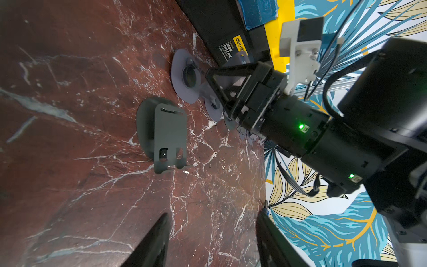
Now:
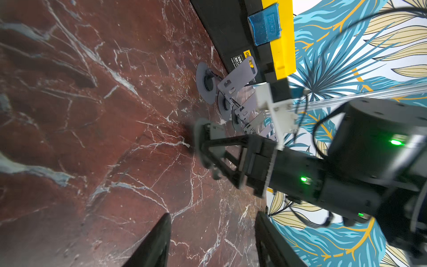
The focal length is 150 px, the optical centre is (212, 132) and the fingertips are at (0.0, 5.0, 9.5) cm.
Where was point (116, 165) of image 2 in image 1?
[44, 232]
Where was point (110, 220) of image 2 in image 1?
out of view
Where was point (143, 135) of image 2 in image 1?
[90, 175]
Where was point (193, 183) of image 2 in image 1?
[174, 208]
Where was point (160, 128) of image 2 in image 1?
[119, 157]
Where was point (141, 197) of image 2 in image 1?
[95, 256]
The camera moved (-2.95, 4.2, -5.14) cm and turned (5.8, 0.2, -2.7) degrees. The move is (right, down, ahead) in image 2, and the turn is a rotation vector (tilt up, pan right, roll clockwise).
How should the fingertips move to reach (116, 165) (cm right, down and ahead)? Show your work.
Same point in image 1: (44, 232)
Lens distortion: small
Corrected for the turn = (44, 232) rotated by (-5.8, -0.2, 2.7) degrees = (25, 247)
Shift in x = 25 - 116 = -91 px
Pixels from centre = 25 - 212 = -187 px
Depth = (focal length * move right - pixels from centre * move ahead) / shift = (150 * (-2.95) - (-187) * (-5.14)) / (-91) = (-442.5 - 961.18) / (-91) = -1403.68 / (-91) = 15.4 cm
Right of the camera ≈ -10.0 cm
Down from the camera ≈ 3.2 cm
From the fingertips = (right, down, depth) - fingertips = (-10.0, 3.2, 15.4) - (0.0, 5.0, 9.5) = (-10.0, -1.8, 5.9) cm
Between the fingers? no
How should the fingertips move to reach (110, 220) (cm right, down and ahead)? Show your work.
Same point in image 1: out of view, so can't triangulate
Depth ≈ 14.6 cm
Right of the camera ≈ -10.0 cm
Down from the camera ≈ 8.0 cm
From the fingertips = (right, down, depth) - fingertips = (-10.0, 8.0, 14.6) - (0.0, 5.0, 9.5) = (-10.0, 3.0, 5.1) cm
Between the fingers? no
